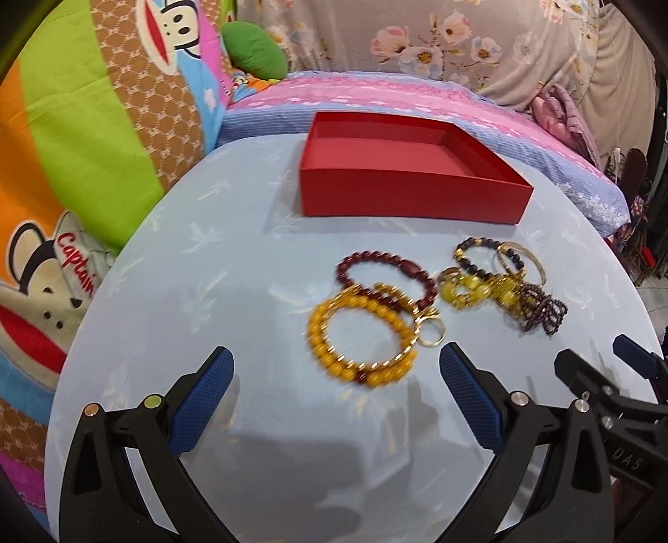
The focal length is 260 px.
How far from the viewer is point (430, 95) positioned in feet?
2.31

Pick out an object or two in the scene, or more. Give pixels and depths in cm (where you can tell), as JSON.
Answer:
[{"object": "empty red box", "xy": [411, 189], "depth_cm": 21.1}, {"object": "dark red bead bracelet", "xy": [386, 273]}, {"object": "amber bead bracelet", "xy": [359, 338]}, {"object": "gold ring", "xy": [432, 333]}]

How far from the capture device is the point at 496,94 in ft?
2.83

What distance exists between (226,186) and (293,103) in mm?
323

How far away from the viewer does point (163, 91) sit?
0.795 feet

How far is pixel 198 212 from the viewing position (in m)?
0.24

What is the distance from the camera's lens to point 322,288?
0.590ft

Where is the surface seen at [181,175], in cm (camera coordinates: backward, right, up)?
(-32.3, -23.3, 14.6)

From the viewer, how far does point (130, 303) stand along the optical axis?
16.3 centimetres

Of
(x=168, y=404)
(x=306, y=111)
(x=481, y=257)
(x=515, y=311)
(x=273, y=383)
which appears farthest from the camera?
(x=306, y=111)

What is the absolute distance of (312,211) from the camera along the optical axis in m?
0.23

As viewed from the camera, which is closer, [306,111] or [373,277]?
[373,277]

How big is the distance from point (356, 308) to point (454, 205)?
14.3cm

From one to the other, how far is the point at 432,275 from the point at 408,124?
0.31 metres

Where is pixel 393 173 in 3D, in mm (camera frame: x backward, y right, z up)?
(-199, 50, 81)

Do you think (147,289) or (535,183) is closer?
(147,289)

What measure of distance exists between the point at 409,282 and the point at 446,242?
0.06 metres

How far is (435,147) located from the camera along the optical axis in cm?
38.3
